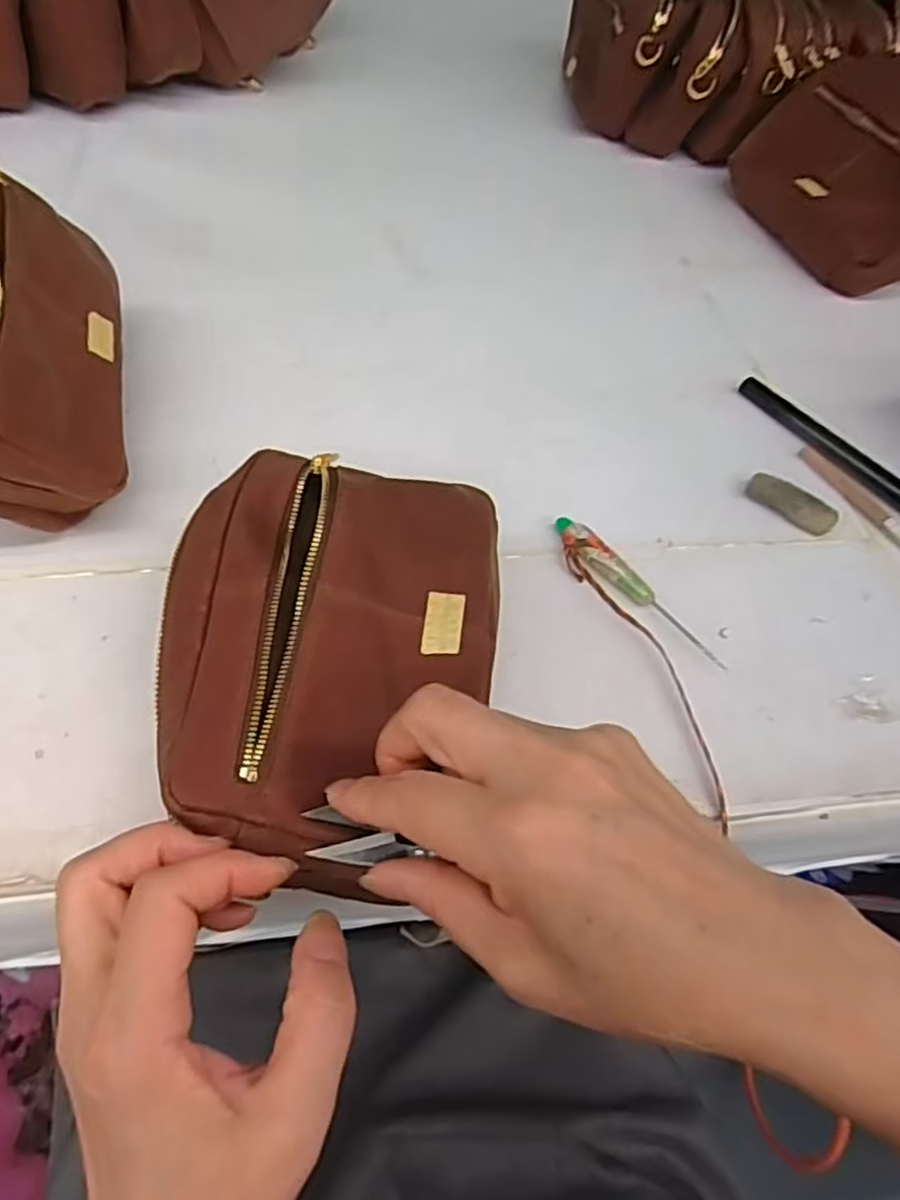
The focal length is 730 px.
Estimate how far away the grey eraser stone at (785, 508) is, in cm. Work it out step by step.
Endpoints: (749, 478), (833, 528)
Real size ≈ 5.8 cm
Size in pixels = √((833 - 749)² + (528 - 478)²) = 98 px
Distance = focal length × real size / size in pixels = 730 × 5.8 / 98 = 43.2 cm
